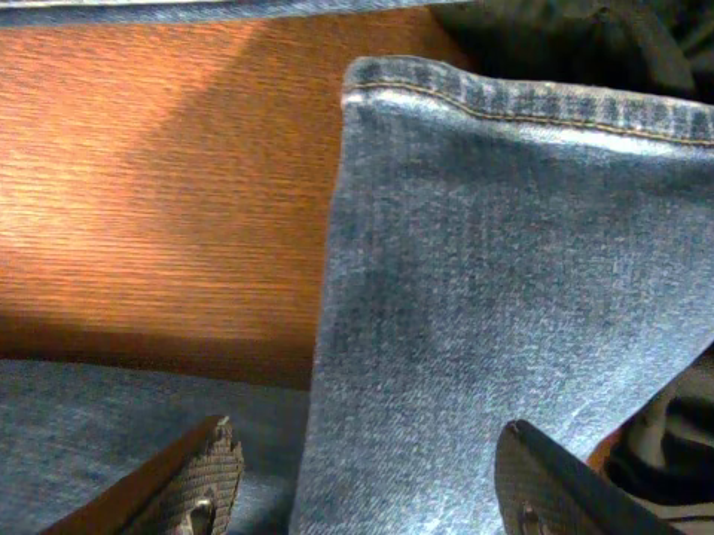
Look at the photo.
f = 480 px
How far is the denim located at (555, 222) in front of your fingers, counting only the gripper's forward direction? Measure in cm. Roughly 5.7 centimetres
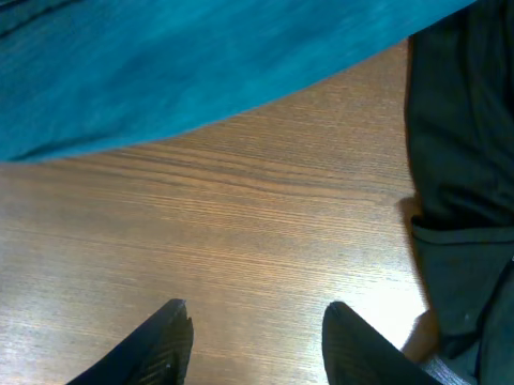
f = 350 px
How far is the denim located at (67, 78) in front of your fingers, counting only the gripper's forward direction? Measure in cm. Roughly 23.5 centimetres
